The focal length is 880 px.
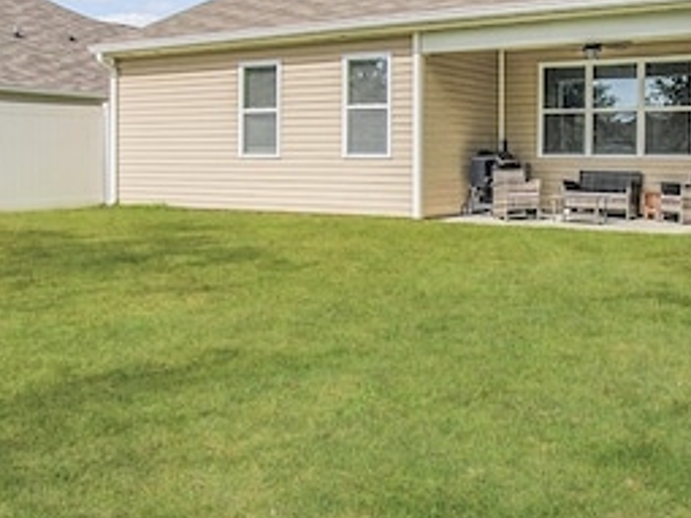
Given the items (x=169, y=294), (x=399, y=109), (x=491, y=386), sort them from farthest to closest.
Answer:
(x=399, y=109) > (x=169, y=294) > (x=491, y=386)

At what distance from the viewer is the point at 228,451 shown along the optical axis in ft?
13.1

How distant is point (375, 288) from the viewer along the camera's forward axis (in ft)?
24.5

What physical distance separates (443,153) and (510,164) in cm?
131

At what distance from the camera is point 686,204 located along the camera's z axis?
1156 centimetres

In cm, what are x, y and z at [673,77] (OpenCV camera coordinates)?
(507, -283, 1292)

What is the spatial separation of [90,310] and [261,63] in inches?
354

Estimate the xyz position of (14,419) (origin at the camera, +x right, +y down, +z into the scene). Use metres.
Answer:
(-1.52, 0.75, 4.57)

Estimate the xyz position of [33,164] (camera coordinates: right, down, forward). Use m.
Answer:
(-5.23, -1.66, 16.47)

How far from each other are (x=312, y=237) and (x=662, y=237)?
433cm

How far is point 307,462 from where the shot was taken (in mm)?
3810

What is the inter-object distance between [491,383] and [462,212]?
9.79 metres

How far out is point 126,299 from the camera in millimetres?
7416

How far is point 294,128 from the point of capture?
1485 cm

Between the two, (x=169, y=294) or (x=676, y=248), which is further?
(x=676, y=248)

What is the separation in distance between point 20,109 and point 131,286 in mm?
9401

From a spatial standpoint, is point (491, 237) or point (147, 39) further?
point (147, 39)

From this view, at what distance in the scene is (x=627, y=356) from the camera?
5.04 m

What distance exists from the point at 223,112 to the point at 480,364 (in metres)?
11.6

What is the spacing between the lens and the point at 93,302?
735 cm

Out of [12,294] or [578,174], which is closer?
[12,294]

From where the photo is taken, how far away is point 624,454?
11.8 feet

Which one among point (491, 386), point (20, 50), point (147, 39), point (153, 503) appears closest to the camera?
point (153, 503)
